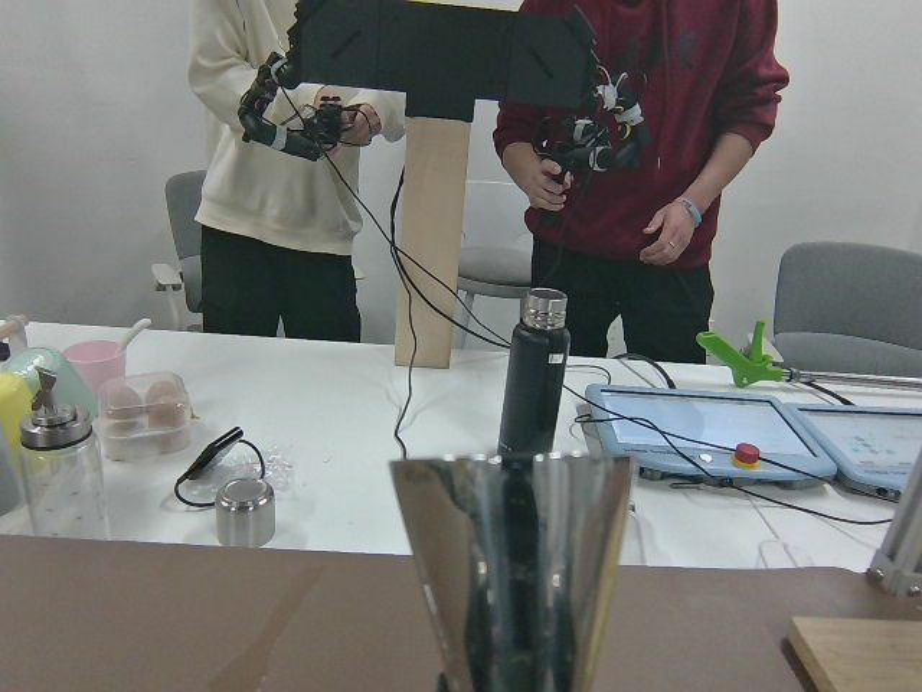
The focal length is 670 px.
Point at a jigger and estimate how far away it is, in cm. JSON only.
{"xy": [513, 534], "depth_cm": 12.0}
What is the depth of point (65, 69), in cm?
208.0
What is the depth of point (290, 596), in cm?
47.6
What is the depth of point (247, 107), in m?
1.052
